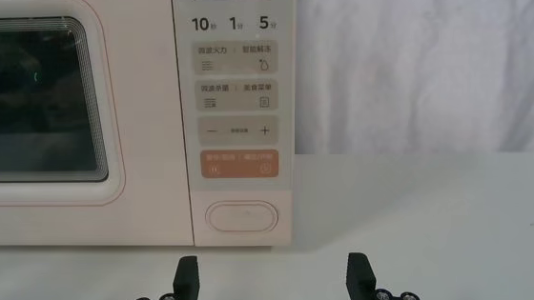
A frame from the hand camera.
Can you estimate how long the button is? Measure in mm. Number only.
57
